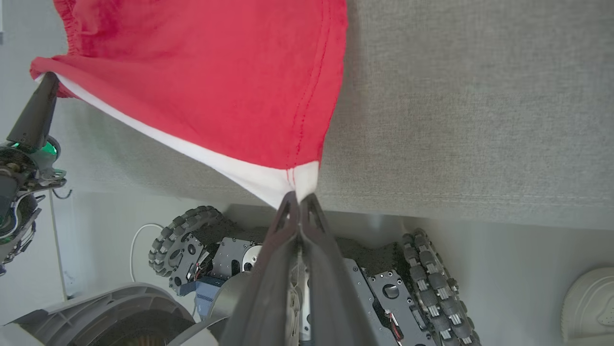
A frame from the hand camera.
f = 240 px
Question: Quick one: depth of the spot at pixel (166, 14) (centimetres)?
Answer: 21.3

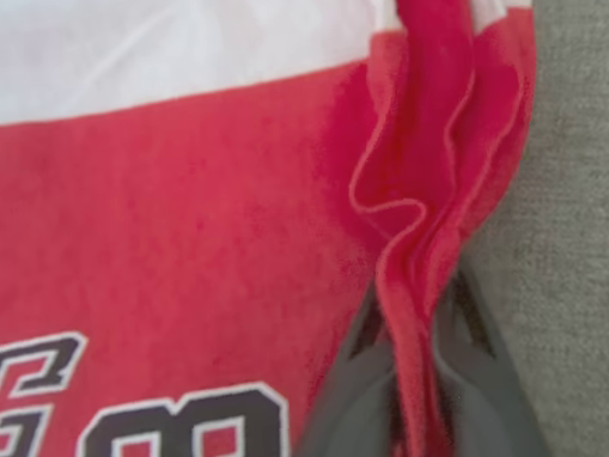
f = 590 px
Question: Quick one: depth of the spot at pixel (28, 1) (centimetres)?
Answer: 13.3

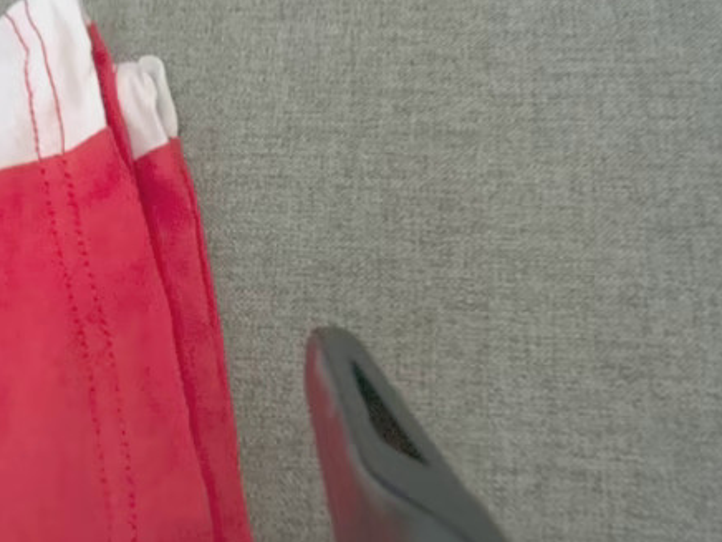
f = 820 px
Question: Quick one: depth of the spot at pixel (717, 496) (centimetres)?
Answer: 15.2

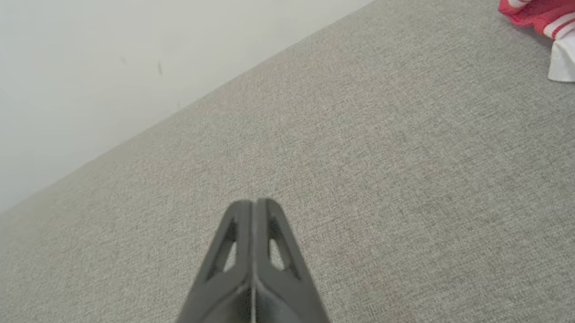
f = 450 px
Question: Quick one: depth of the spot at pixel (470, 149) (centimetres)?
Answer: 21.6

